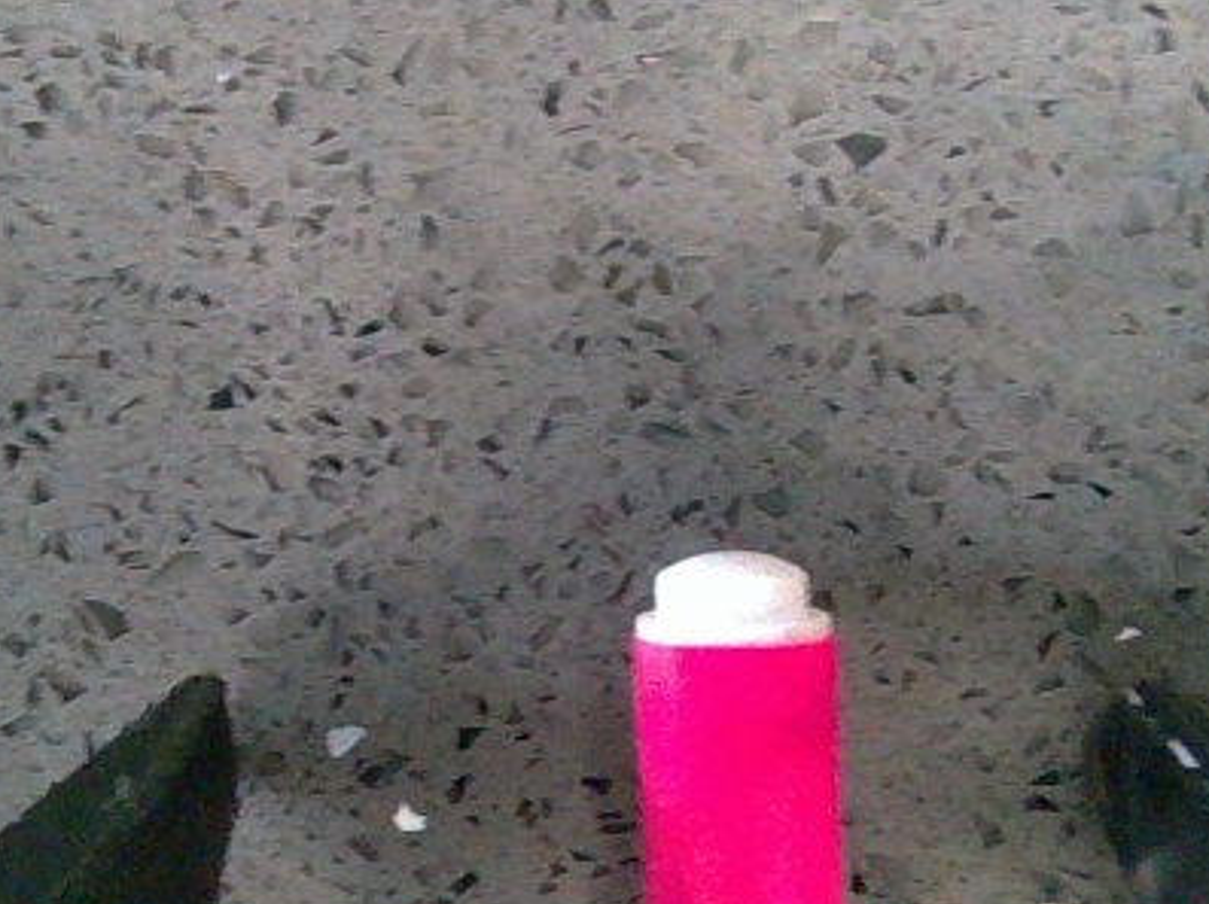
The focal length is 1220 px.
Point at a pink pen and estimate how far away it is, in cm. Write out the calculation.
Position in the image: (735, 643)
Endpoints: (644, 860), (839, 855)
Apparent span = sqrt((839 - 644)^2 + (860 - 855)^2) = 195 px
Actual span: about 1.4 cm
Distance = focal length * actual span / apparent span = 1220 * 1.4 / 195 = 8.8 cm
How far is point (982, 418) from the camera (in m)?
0.10
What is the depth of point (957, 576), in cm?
10.1
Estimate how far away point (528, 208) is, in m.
0.10
